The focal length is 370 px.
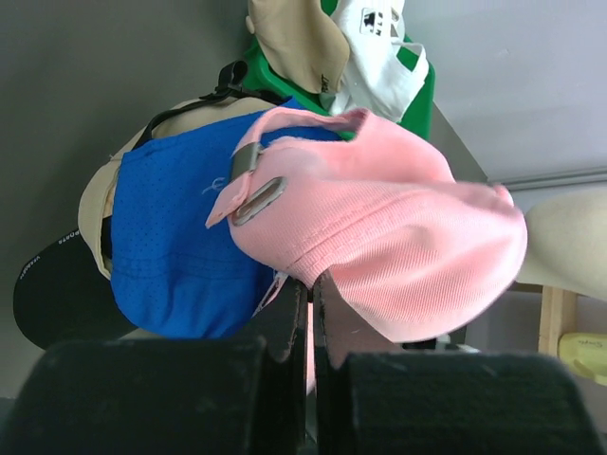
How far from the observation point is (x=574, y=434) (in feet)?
0.094

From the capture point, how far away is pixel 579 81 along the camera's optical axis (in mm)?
681

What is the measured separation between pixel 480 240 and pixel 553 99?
2.515ft

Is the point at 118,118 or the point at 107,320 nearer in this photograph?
the point at 107,320

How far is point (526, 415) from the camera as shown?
2.9cm

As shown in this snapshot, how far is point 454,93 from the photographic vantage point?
2.596 feet

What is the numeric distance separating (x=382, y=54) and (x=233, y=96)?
0.880 feet

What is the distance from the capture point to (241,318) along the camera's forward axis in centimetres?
20.4

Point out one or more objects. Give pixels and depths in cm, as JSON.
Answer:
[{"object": "blue cap", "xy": [179, 246], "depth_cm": 20.7}]

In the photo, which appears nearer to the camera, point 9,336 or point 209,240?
point 209,240

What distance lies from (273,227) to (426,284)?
61mm

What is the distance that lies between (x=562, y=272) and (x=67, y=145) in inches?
22.25

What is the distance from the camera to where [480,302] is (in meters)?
0.144

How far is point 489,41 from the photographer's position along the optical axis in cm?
65.9

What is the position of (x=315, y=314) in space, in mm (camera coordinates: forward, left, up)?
(97, -2, -23)

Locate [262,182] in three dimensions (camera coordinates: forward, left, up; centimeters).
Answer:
(13.7, 1.7, 1.7)

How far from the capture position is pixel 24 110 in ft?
1.033

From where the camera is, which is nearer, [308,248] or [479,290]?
[308,248]
